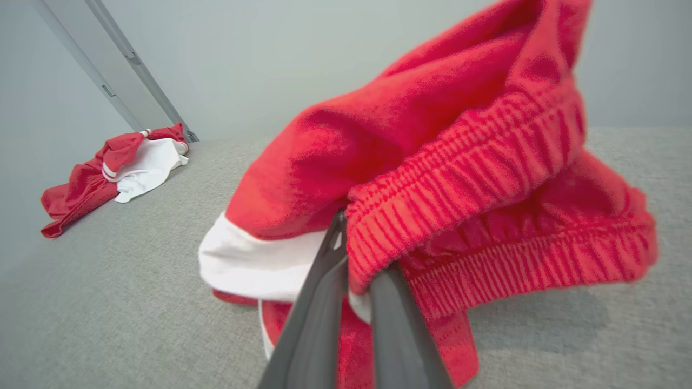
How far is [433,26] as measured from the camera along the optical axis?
44.4cm

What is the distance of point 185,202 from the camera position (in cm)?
29.2

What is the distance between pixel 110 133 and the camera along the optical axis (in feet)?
2.470

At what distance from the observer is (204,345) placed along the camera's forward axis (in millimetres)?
158

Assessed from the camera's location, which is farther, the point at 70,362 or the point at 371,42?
the point at 371,42

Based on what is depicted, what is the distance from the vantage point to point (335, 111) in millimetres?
82

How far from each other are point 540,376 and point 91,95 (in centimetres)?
104.7

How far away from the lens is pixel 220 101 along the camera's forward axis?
0.780 m

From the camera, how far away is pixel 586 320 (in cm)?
11.7

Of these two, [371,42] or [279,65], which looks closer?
[371,42]

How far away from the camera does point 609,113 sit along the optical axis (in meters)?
0.429

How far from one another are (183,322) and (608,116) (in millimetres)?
648

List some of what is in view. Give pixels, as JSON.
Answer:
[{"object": "red shorts", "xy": [432, 135]}]

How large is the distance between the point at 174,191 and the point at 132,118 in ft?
2.318

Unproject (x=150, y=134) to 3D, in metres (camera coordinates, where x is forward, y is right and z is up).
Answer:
(0.396, -0.295, 0.090)

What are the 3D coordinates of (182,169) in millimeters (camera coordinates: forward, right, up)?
(371, -230, 34)

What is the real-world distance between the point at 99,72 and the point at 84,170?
21.77 inches

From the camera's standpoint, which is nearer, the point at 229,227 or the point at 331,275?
the point at 331,275
